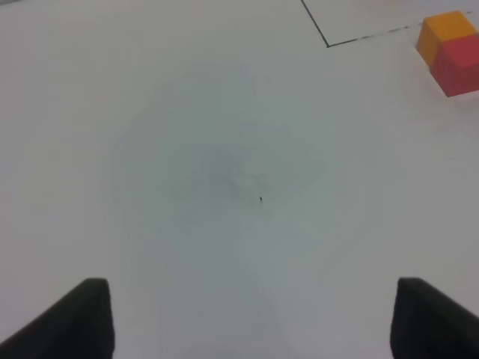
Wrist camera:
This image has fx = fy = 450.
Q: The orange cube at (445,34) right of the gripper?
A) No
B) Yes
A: B
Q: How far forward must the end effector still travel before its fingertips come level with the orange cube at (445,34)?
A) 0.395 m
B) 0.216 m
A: A
